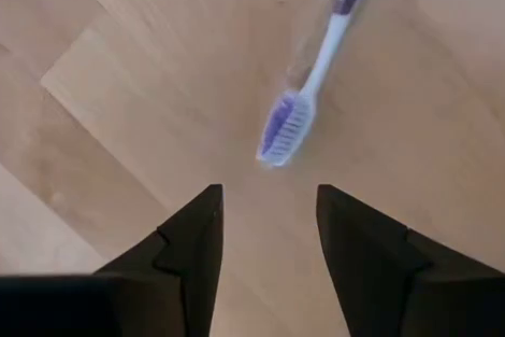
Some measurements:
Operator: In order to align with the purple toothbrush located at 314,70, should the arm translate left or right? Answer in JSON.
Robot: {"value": "right"}
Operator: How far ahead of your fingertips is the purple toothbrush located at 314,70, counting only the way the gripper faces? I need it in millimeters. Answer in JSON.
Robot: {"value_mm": 50}
